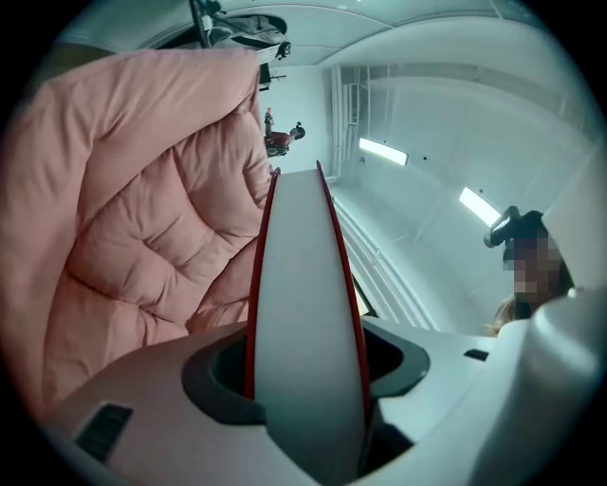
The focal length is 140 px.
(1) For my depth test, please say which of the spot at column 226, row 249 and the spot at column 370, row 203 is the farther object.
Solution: the spot at column 370, row 203
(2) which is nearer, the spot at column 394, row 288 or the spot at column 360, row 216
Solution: the spot at column 394, row 288
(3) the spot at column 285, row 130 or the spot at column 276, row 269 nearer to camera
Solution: the spot at column 276, row 269
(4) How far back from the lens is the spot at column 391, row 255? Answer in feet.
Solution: about 7.2 feet
